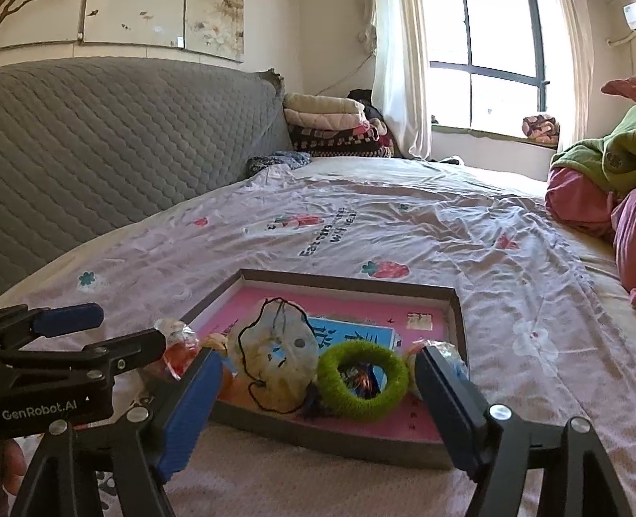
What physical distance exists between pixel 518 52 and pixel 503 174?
8.231ft

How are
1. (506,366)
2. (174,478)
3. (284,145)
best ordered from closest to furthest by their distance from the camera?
(174,478) → (506,366) → (284,145)

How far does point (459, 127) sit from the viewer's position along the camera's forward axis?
242.1cm

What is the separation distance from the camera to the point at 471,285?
0.418 m

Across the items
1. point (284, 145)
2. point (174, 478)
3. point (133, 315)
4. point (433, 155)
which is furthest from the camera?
point (433, 155)

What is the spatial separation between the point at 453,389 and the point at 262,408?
0.593 ft

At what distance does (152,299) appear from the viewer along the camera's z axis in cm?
40.9

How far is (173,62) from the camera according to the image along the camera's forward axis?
3.180 feet

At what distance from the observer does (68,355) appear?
3.83 inches

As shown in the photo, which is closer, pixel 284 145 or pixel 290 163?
pixel 290 163

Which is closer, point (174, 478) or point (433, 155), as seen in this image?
point (174, 478)

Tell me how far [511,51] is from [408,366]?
12.588ft

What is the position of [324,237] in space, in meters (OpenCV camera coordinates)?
(0.013, -0.041, 0.600)

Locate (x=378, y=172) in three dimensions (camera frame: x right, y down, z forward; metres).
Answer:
(0.265, -0.376, 1.282)

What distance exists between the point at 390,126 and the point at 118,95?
2170 mm

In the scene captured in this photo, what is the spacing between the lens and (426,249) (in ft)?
1.757

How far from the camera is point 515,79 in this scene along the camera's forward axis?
2451 mm

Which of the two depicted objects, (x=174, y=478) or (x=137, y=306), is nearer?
(x=174, y=478)

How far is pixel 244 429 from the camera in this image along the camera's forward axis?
0.721 feet

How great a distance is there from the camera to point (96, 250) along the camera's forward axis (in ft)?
1.925

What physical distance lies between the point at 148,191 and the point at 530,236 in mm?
1075

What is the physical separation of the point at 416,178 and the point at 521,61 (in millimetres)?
2916

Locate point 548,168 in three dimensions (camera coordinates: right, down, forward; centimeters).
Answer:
(219.9, -88.7, 221.9)
